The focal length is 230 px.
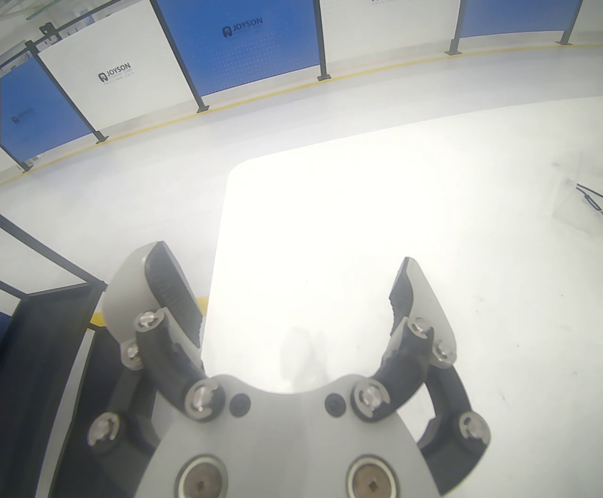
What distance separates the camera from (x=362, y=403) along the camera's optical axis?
0.06 meters

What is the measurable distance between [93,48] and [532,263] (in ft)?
11.73

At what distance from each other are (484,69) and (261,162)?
9.385 feet

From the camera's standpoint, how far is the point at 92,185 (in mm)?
2122

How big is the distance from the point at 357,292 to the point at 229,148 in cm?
203.9

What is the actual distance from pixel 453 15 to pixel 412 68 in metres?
0.72

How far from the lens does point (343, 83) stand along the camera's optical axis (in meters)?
2.27

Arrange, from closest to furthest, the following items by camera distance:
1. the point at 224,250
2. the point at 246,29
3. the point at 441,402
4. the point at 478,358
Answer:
the point at 441,402 → the point at 478,358 → the point at 224,250 → the point at 246,29

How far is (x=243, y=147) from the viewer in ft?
6.29

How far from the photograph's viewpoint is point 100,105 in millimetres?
2502

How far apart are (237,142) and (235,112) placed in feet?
2.20

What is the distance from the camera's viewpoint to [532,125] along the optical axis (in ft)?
1.18

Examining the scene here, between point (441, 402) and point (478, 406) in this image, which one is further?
point (478, 406)

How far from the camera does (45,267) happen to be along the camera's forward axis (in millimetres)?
1552

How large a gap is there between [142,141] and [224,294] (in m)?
2.98

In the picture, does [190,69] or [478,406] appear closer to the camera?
[478,406]

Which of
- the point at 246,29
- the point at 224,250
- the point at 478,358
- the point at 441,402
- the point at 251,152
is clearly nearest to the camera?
the point at 441,402

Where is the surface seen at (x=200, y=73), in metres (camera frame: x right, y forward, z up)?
(-1.005, 2.377, 1.920)

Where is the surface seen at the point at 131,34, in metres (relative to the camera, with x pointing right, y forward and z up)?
(-1.586, 2.009, 2.111)

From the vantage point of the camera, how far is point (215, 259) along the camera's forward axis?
1.067 ft

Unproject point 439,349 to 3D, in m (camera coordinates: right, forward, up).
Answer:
(0.056, 0.083, -0.038)

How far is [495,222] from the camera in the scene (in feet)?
0.89

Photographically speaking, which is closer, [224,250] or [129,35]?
[224,250]
